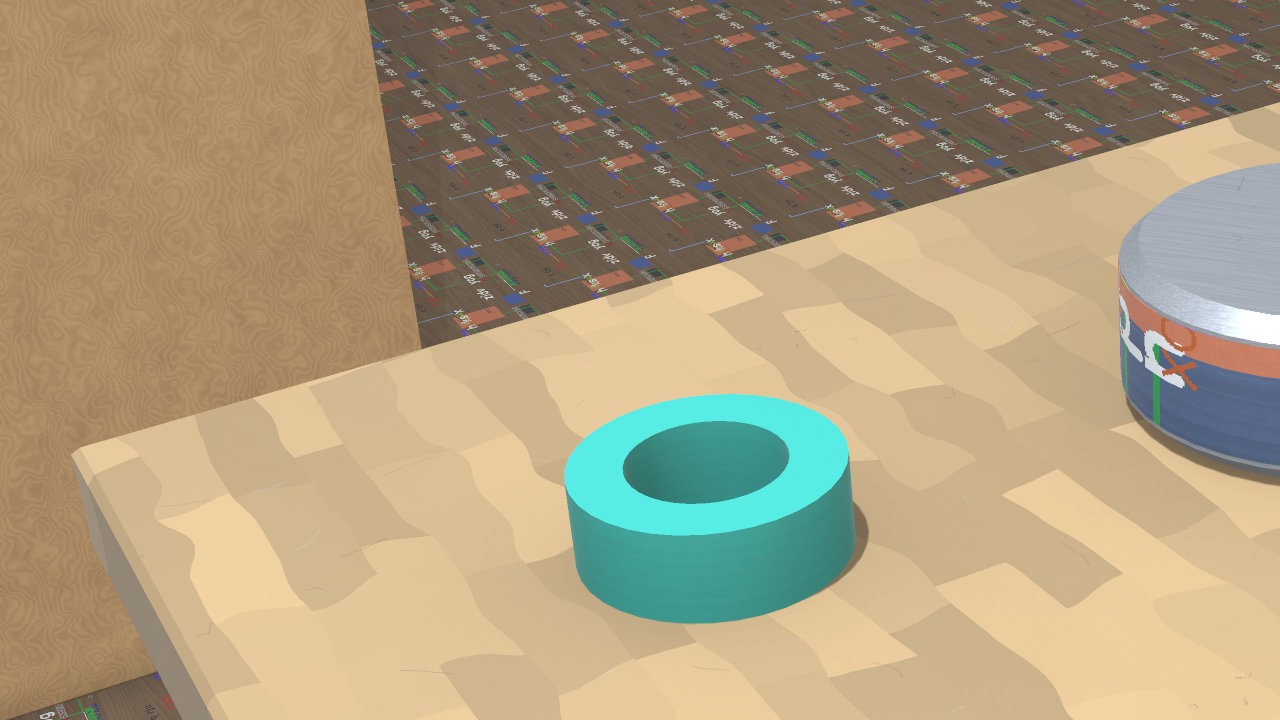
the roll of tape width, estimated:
53 millimeters
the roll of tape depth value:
450 millimeters
